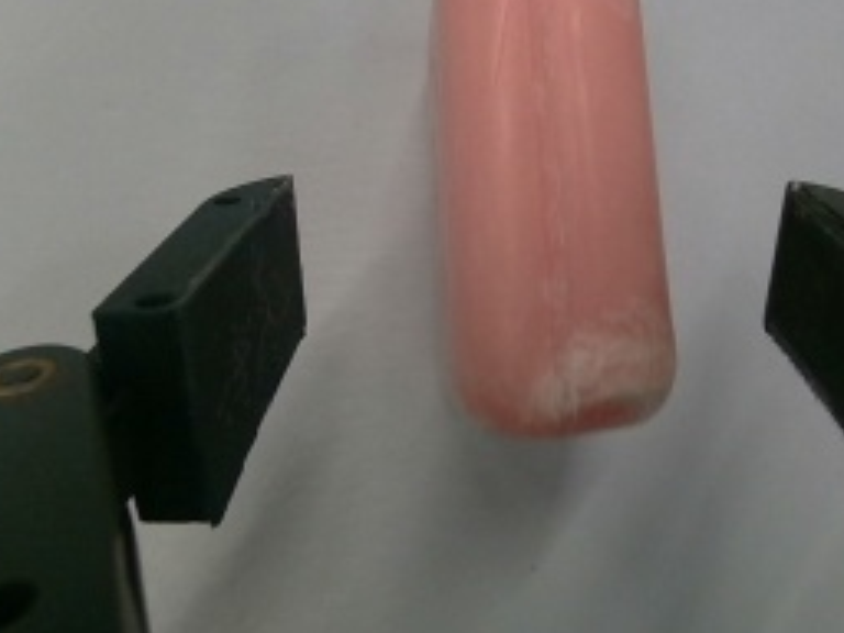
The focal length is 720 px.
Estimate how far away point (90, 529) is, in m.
0.053
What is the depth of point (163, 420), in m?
0.073
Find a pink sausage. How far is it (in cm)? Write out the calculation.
Position in the image: (545, 159)
Endpoints: (443, 171), (650, 154)
Apparent span = √((650 − 443)² + (171 − 154)²) = 208 px
Physical span ≈ 2.9 cm
Distance = focal length × physical span ÷ apparent span = 720 × 2.9 ÷ 208 = 10.0 cm
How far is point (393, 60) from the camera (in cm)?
15.3
